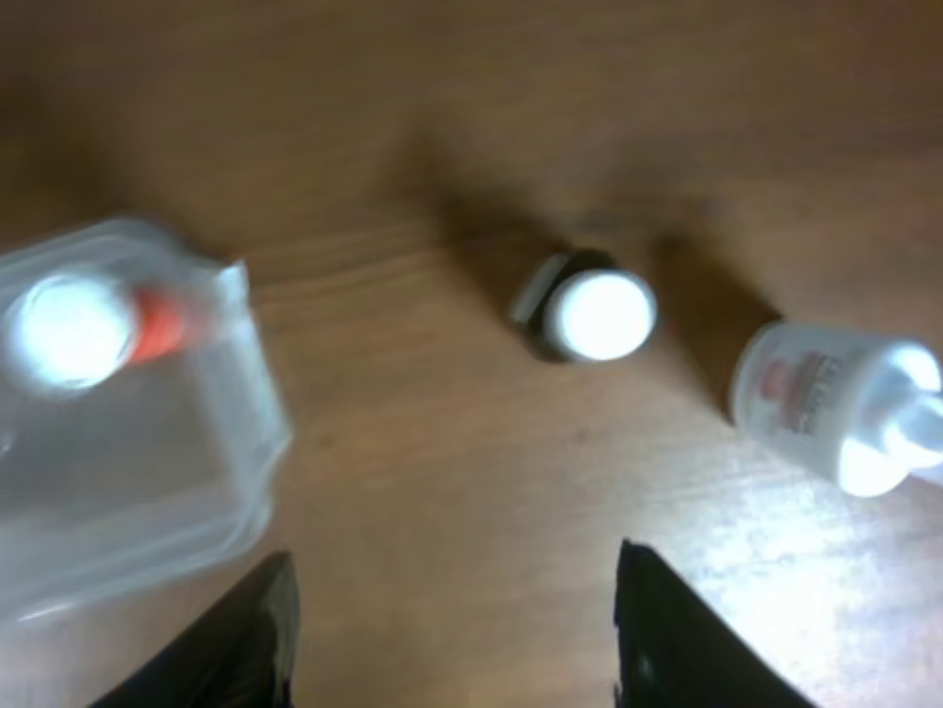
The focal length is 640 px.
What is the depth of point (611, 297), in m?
0.22
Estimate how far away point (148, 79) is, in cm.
31.7
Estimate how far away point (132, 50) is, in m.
0.32
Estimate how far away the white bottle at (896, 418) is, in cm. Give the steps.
Real span ≈ 5.8 cm
Edges: (884, 493), (909, 342)
Span in pixels = √((909 - 884)² + (493 - 342)²) = 153 px
Depth = focal length · real span / span in pixels = 640 · 5.8 / 153 = 24.3 cm
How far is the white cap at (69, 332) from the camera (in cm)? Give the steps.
Real span ≈ 3.4 cm
Edges: (43, 280), (95, 384)
Span in pixels = √((95 - 43)² + (384 - 280)²) = 116 px
Depth = focal length · real span / span in pixels = 640 · 3.4 / 116 = 18.8 cm
